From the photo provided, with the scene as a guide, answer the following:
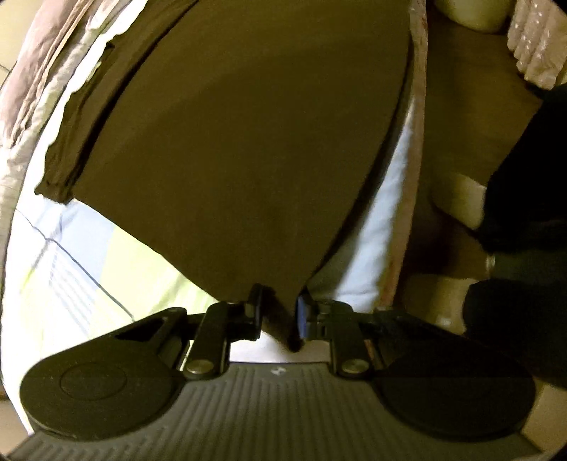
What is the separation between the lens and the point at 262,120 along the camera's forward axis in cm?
18.6

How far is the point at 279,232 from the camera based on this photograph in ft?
0.548

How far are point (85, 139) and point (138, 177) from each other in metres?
0.186

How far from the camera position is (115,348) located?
5.9cm

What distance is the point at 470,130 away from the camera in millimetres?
704

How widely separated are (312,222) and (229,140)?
0.093 metres

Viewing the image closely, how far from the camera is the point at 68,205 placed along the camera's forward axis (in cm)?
30.6

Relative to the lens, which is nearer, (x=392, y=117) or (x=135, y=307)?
(x=392, y=117)

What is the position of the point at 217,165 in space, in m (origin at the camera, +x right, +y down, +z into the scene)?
(-0.048, -0.051, 0.192)

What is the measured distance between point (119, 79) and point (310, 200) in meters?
0.359

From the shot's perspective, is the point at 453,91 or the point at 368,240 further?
the point at 453,91

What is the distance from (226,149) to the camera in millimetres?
191

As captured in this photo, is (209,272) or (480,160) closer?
(209,272)

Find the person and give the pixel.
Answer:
(524, 220)

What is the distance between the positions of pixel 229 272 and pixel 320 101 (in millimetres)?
137

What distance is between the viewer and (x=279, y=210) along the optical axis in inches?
6.72

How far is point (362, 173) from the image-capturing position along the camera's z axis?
154mm

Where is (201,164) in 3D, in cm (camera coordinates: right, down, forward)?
(-6.2, -5.3, 19.7)
